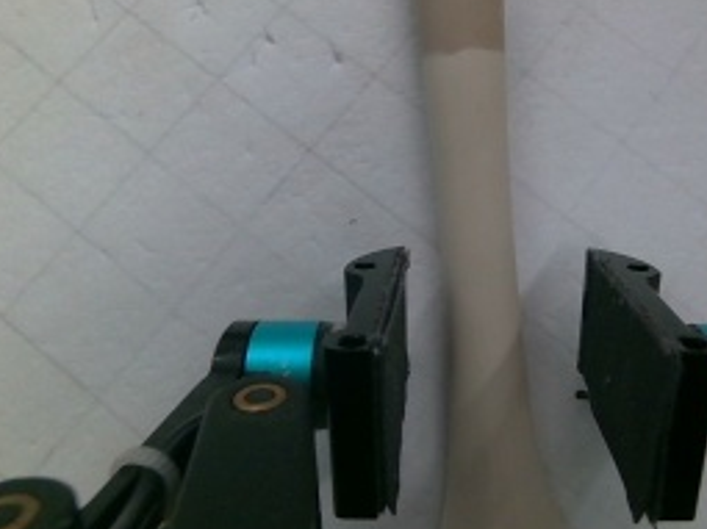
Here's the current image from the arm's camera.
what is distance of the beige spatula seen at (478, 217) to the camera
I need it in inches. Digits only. 4.4
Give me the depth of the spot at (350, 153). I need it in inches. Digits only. 4.6
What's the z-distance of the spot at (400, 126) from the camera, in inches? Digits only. 4.6
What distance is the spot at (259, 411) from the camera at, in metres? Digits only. 0.064
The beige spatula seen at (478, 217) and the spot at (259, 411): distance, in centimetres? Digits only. 6.3
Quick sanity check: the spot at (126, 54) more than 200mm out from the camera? No
